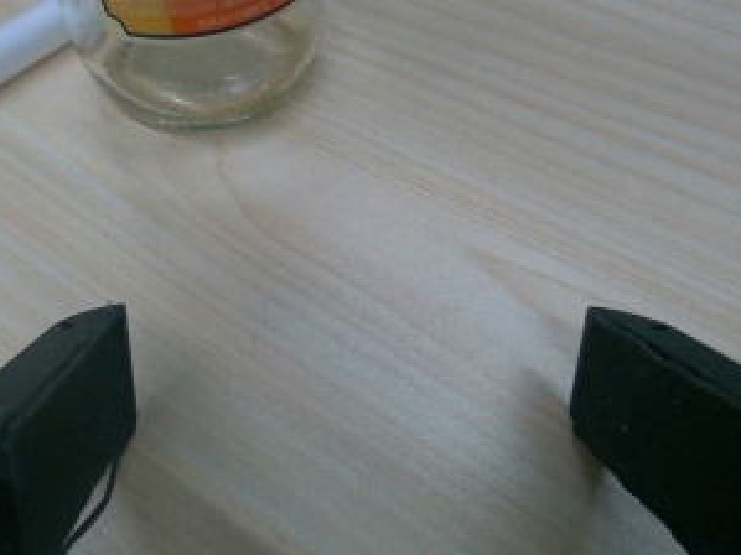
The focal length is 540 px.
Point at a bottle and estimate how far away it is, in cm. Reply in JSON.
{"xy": [197, 63], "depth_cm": 11.4}
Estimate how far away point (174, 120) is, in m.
0.13
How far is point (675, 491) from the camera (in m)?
0.07
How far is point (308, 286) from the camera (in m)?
0.11
